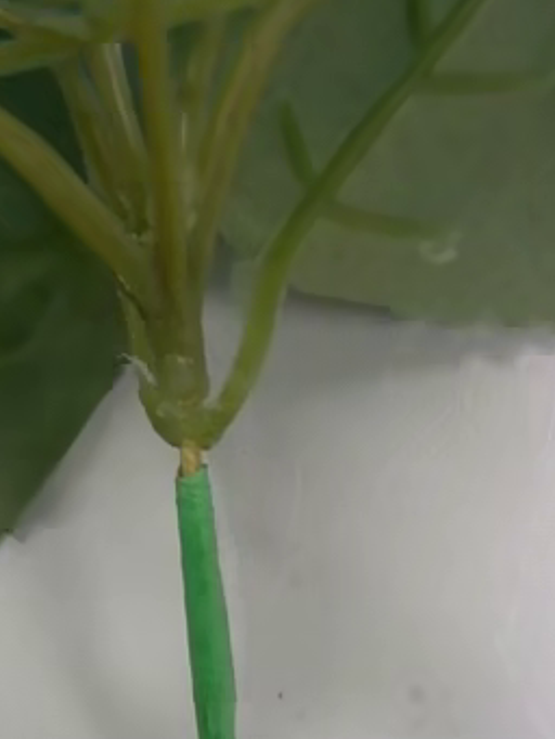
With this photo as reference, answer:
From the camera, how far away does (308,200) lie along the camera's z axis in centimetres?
10.1

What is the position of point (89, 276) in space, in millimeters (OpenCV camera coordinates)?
(-23, -11, 103)

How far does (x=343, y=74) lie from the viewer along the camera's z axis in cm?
9.9

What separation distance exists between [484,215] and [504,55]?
0.017 metres

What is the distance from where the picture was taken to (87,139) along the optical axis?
0.311ft

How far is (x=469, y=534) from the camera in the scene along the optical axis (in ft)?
0.345

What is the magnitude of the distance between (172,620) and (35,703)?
0.024 m

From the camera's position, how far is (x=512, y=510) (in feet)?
0.343

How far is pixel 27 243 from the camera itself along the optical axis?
0.103m

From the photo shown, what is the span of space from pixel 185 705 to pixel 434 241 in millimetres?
67

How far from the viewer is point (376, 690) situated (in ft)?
0.353

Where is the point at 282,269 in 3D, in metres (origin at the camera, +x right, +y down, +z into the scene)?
(0.000, -0.012, 0.103)

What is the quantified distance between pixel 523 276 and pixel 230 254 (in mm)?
34

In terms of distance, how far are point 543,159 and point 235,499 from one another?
0.175 ft

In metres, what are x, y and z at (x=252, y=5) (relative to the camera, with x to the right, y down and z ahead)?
(-0.003, -0.038, 0.094)

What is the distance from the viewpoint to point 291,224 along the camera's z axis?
102 mm

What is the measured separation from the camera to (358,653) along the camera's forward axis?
0.353 feet

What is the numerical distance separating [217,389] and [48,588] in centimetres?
3.5
